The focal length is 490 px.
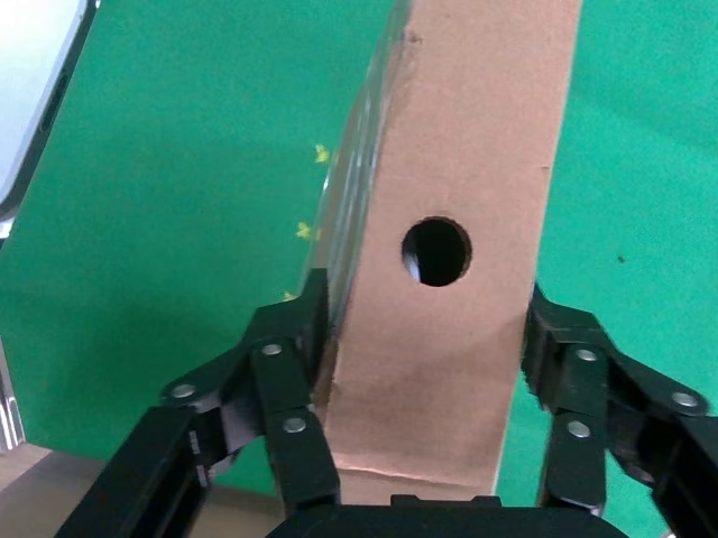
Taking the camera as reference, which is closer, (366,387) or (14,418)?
(366,387)

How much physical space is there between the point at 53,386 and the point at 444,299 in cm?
33.2

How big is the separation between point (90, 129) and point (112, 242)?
0.273ft

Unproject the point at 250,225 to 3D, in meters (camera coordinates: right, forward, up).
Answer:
(-0.080, 0.371, 0.032)

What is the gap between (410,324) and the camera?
0.429 feet

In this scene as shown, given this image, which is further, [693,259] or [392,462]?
[693,259]

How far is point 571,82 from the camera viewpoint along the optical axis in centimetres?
41.3

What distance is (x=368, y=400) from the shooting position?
0.130m

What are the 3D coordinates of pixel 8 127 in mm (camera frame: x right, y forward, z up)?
(-330, 484, 134)

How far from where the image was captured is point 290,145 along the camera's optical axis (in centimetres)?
37.7

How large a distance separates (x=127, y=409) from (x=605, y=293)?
39.0 cm

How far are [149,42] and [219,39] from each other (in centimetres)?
4.9

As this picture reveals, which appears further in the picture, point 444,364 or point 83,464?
point 83,464

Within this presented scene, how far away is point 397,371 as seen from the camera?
130 millimetres

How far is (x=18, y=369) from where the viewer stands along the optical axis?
351 millimetres

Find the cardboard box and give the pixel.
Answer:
(452,259)

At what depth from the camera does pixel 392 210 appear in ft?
0.430

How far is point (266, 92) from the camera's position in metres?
0.377
